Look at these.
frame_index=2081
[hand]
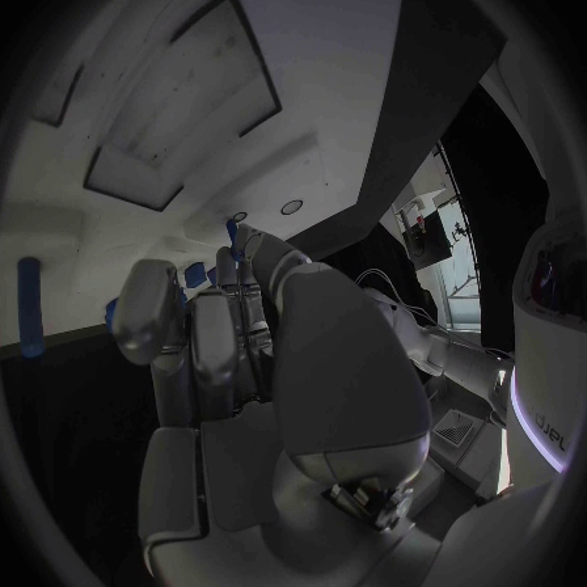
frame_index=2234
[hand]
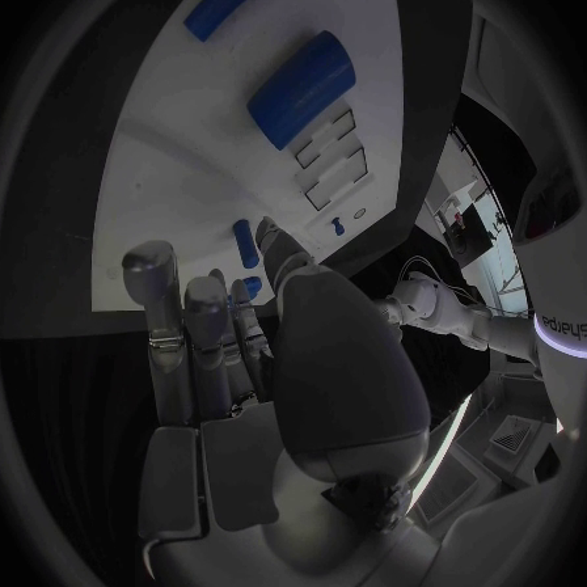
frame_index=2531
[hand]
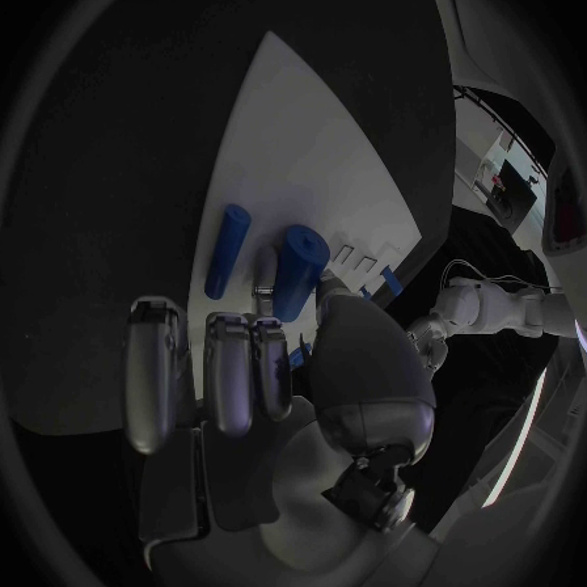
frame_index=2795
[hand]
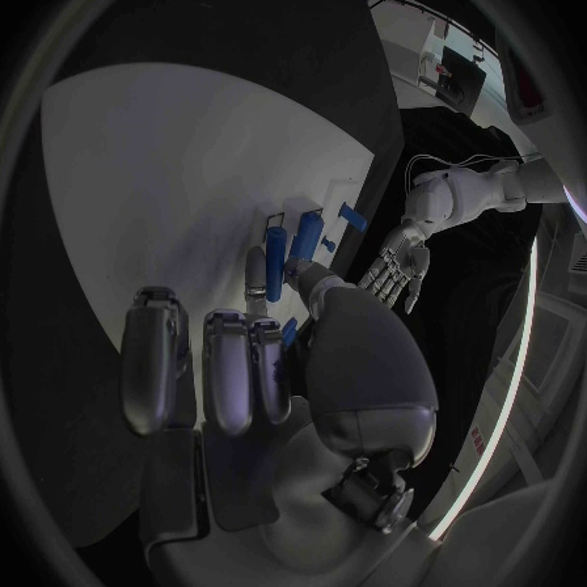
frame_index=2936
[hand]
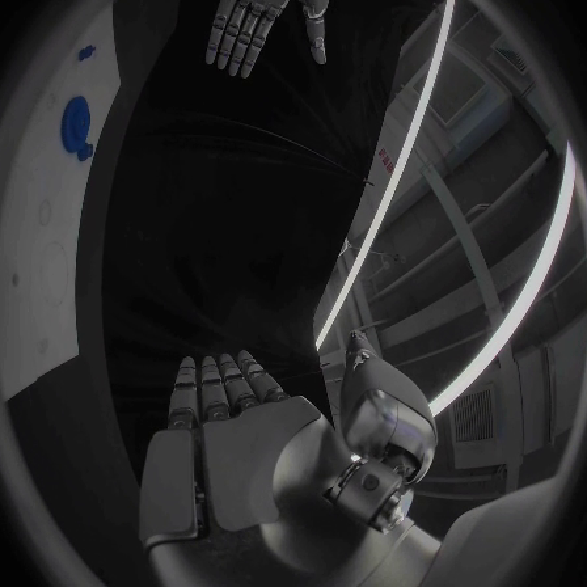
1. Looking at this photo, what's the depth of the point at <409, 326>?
102.1 in.
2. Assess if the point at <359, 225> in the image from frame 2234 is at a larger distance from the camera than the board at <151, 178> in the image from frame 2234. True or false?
True.
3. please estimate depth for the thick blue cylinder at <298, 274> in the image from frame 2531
4.4 in.
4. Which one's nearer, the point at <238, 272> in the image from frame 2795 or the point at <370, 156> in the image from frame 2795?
The point at <238, 272> in the image from frame 2795.
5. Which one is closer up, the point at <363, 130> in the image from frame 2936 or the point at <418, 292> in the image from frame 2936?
The point at <363, 130> in the image from frame 2936.
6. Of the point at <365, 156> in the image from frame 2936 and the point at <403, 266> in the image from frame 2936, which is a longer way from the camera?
The point at <403, 266> in the image from frame 2936.
